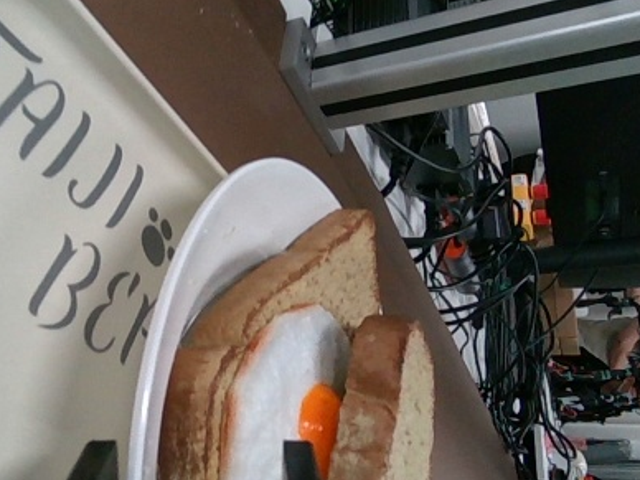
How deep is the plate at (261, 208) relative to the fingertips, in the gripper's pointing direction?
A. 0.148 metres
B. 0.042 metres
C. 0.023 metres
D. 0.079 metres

D. 0.079 metres

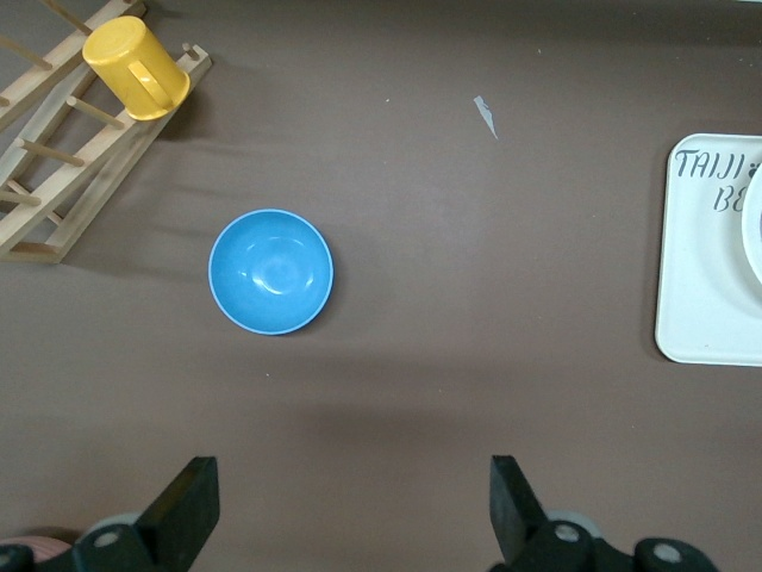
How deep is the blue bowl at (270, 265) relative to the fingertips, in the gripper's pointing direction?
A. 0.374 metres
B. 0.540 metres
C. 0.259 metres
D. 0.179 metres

A. 0.374 metres

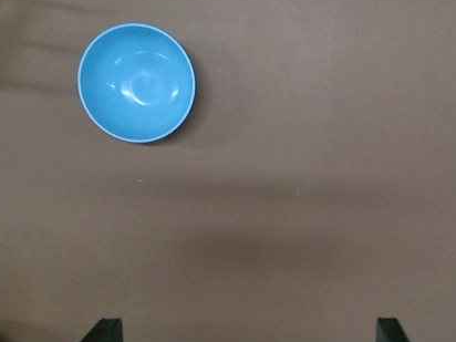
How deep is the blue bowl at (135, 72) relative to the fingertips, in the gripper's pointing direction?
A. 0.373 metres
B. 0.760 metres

A. 0.373 metres

